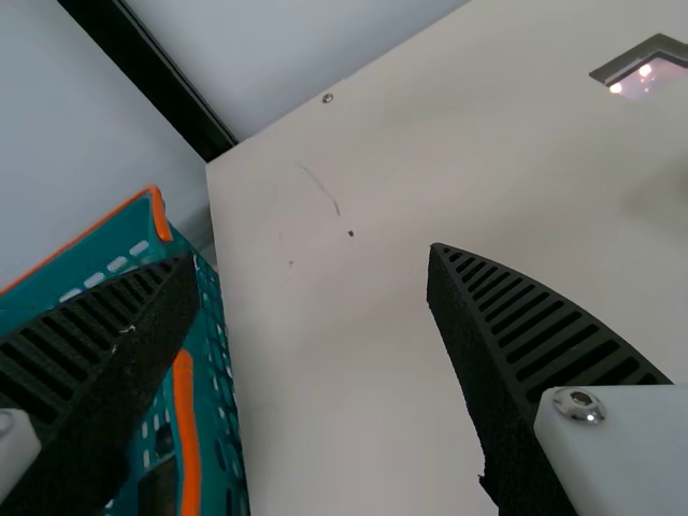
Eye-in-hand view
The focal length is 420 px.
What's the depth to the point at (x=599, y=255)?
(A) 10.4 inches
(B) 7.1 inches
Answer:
A
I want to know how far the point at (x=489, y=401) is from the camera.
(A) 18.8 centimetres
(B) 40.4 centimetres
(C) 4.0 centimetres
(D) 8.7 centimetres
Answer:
D
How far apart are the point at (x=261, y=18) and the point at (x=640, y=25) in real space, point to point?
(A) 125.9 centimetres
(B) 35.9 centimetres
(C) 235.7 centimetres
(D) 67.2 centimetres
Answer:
B
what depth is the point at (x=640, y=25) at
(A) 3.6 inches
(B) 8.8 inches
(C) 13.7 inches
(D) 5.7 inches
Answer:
C
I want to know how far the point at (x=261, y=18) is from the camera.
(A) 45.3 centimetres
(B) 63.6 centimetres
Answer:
A
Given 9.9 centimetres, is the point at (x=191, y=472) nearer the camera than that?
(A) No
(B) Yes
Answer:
A
